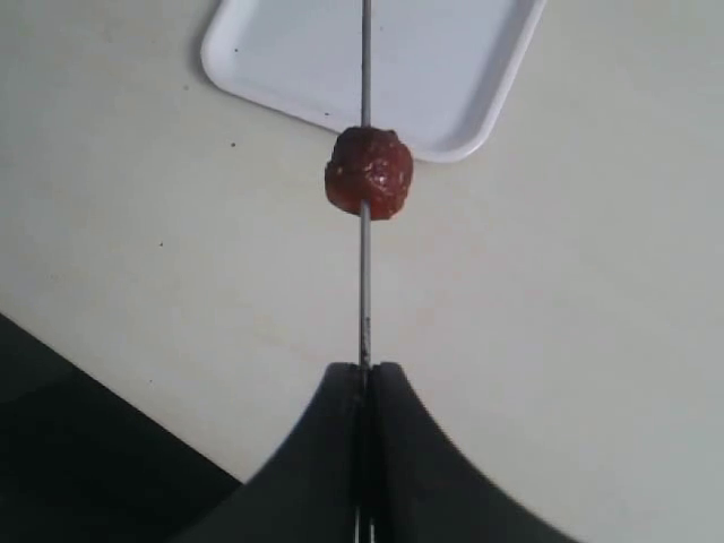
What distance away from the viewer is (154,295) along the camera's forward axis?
33.9 centimetres

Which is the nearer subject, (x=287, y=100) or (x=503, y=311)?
(x=503, y=311)

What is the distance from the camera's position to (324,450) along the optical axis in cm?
8.2

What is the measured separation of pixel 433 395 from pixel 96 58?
1.025 feet

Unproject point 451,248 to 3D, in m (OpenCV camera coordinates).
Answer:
(0.052, -0.002, 0.316)

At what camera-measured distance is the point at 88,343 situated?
0.339 m

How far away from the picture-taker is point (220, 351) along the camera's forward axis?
0.325 meters

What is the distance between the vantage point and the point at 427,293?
31.3 cm

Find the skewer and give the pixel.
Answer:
[364,284]

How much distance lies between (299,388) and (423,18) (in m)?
0.236

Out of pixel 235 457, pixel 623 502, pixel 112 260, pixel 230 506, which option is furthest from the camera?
pixel 112 260

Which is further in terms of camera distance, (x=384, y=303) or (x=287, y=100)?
(x=287, y=100)

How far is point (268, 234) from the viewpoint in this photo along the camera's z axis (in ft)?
1.102

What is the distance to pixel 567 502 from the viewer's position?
0.281 meters

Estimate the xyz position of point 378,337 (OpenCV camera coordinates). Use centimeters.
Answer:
(1.0, 4.8, 31.2)

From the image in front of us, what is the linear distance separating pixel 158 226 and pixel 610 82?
282 mm

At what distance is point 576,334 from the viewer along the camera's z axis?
29.6cm

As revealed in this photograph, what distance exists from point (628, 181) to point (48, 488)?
14.61 inches
